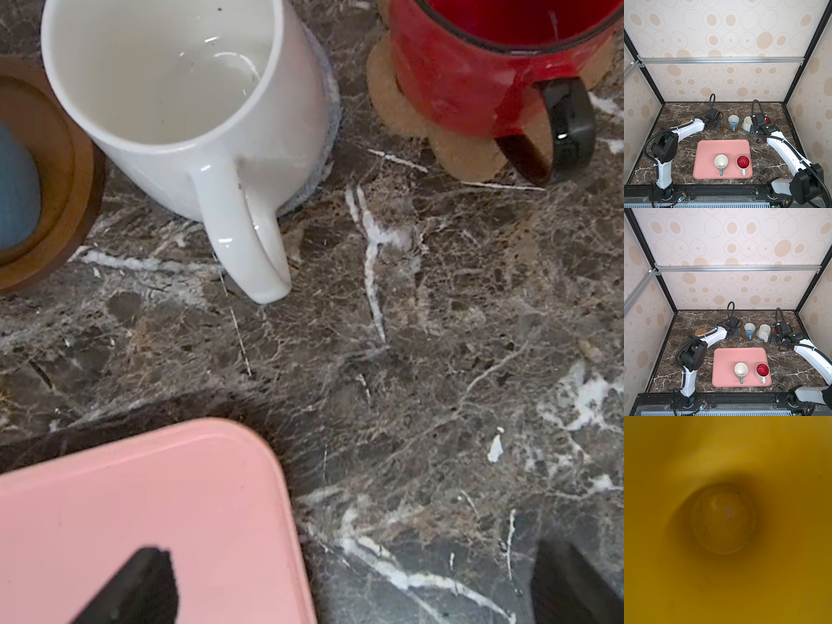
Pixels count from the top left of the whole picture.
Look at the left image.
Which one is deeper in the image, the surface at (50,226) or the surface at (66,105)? the surface at (50,226)
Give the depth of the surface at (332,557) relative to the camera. 256 millimetres
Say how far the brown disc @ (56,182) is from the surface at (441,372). 201 millimetres
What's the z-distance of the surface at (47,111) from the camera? 272 millimetres
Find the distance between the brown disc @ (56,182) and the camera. 270 millimetres
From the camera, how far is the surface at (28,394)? 278 millimetres
